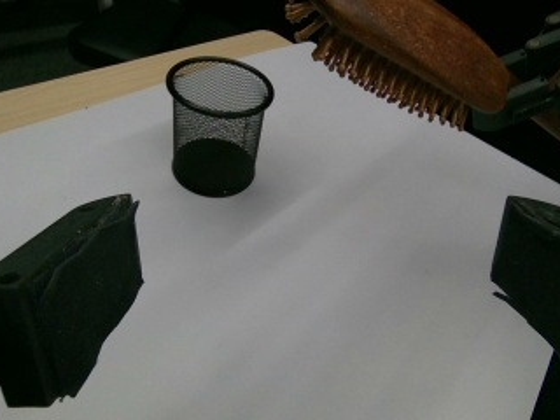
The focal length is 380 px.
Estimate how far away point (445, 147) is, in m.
0.512
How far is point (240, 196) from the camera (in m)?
0.374
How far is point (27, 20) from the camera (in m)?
1.707
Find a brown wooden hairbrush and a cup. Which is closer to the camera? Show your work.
Brown wooden hairbrush: pixel (396, 44), depth ≈ 17.4 cm
Cup: pixel (221, 91), depth ≈ 36.4 cm
Depths: 17.4 < 36.4
Closer to the camera: brown wooden hairbrush
